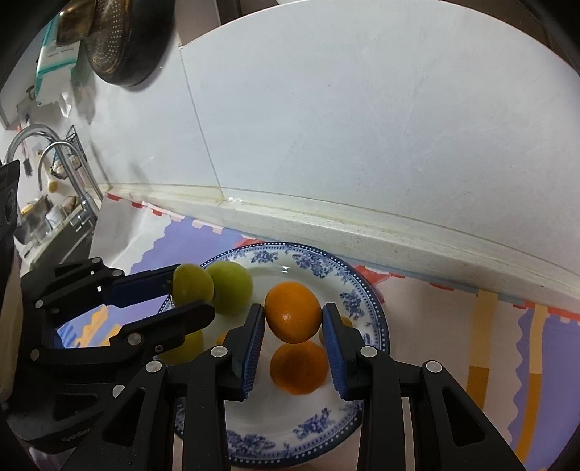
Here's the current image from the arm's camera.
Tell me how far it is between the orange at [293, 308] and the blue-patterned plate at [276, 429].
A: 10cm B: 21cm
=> A
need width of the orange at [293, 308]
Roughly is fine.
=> 3cm
